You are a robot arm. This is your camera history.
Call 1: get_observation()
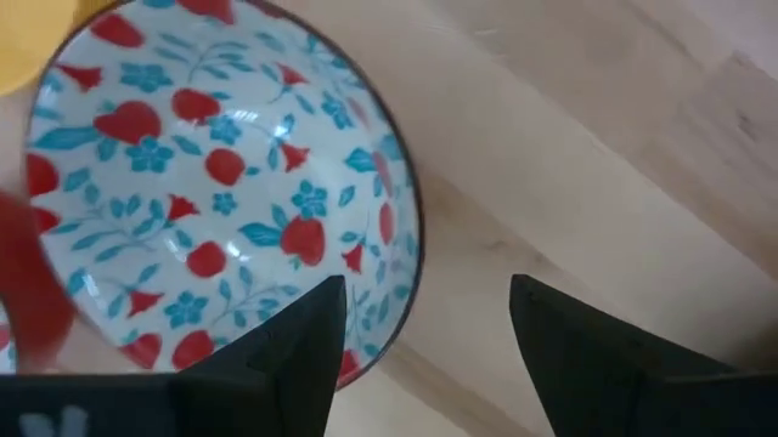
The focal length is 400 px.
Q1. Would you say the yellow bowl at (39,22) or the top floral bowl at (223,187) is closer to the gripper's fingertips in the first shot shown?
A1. top floral bowl

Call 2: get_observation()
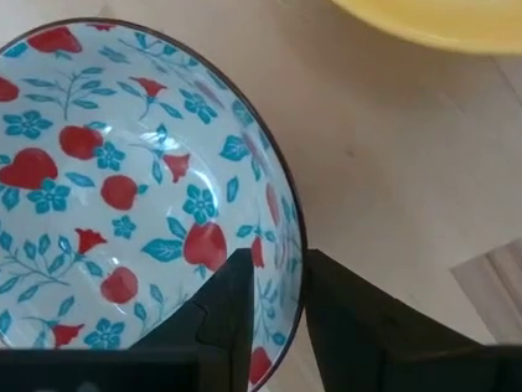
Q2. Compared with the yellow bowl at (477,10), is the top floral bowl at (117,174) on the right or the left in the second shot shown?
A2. left

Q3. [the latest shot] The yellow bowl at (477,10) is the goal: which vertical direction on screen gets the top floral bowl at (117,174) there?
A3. up

